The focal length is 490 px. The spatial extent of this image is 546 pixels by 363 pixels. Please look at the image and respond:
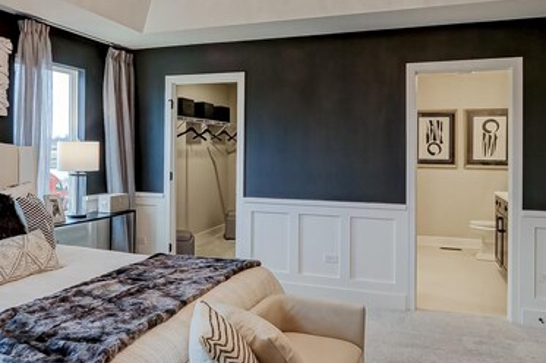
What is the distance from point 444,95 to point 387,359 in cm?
491

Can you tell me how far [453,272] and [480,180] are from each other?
201 centimetres

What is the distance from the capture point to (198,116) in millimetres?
6509

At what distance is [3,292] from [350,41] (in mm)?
3486

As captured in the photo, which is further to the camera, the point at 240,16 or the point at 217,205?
the point at 217,205

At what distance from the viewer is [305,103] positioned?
4674 mm

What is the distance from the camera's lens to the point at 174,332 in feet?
5.96

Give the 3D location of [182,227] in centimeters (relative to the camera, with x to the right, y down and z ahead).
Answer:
(-125, 62, 665)

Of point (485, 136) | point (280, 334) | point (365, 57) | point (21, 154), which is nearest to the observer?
point (280, 334)

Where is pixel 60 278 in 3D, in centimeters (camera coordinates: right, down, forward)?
(-111, 51, 253)

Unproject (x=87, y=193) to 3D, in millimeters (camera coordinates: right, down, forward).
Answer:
(-1862, 122, 4801)

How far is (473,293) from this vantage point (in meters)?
4.92

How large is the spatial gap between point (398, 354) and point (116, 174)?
318cm

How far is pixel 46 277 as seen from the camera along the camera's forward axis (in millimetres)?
2553

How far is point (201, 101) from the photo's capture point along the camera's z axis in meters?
7.02

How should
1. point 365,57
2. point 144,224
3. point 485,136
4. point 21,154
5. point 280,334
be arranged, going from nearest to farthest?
point 280,334, point 21,154, point 365,57, point 144,224, point 485,136

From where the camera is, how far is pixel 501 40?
4.11m

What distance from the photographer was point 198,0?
415 centimetres

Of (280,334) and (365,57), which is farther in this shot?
(365,57)

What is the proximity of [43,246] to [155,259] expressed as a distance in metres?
0.63

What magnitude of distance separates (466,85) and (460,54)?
3127 millimetres

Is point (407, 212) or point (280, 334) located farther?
point (407, 212)

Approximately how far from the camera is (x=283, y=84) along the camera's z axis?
4.73 metres
